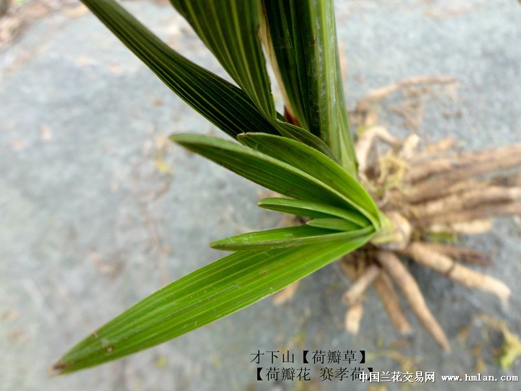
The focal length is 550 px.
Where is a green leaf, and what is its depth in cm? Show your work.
Pixel: (201, 301)
Edge pixels: (55, 363), (368, 236)
Apparent span = √((368 - 55)² + (363 - 236)²) = 338 px
True span ≈ 8.5 cm
Distance = focal length · true span / apparent span = 550 · 8.5 / 338 = 13.8 cm
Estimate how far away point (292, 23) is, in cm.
12.6
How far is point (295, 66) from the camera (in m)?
0.136
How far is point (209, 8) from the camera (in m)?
0.106
